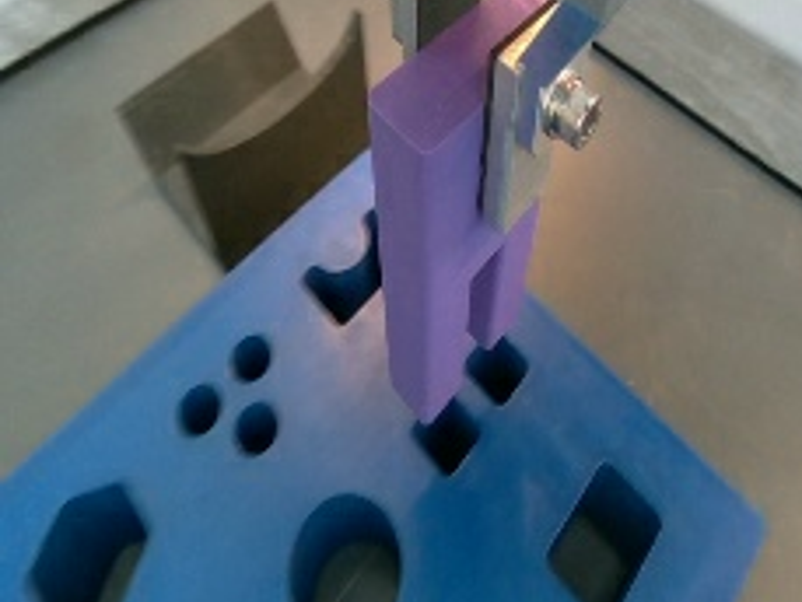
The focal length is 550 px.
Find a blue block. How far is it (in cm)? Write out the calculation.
Location: (548, 540)
Edge pixels: (57, 435), (674, 435)
Span in pixels = 674 - 57 = 617 px
True span: about 25.5 cm
Depth = focal length * true span / span in pixels = 550 * 25.5 / 617 = 22.7 cm
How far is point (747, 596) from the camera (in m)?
0.24
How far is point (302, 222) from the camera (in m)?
0.28
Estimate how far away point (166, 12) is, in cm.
43.8
